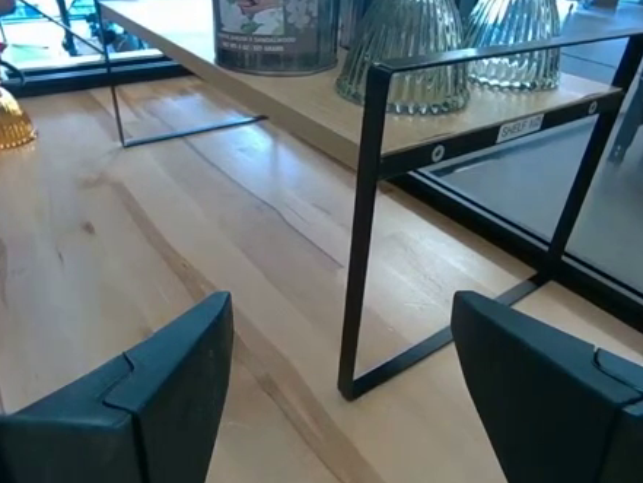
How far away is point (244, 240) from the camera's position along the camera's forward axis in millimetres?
388

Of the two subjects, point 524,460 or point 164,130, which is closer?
point 524,460

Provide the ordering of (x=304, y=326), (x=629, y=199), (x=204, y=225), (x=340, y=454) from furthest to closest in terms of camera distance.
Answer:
1. (x=629, y=199)
2. (x=204, y=225)
3. (x=304, y=326)
4. (x=340, y=454)

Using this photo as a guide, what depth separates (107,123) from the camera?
1.880 ft

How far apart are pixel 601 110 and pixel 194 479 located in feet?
0.967

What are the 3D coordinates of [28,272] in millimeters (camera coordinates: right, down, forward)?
(-214, 22, 338)

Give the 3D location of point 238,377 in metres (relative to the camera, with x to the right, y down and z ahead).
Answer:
(-0.049, 0.079, 0.275)

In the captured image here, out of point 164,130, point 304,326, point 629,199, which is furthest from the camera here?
point 629,199

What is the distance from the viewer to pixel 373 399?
26.8 centimetres

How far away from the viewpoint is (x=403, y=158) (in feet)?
0.621

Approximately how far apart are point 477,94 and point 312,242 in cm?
18.1

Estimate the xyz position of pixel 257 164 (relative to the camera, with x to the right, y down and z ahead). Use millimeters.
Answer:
(-69, -82, 504)

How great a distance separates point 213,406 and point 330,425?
0.179m

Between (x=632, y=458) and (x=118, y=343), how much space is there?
284mm

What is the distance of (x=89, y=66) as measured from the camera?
0.691m

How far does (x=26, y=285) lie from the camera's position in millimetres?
326

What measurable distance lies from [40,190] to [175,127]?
0.186 metres

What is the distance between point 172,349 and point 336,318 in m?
0.248

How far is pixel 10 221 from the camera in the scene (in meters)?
0.389

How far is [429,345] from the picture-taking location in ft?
0.999

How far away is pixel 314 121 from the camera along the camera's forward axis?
211mm

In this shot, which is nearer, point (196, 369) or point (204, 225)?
point (196, 369)
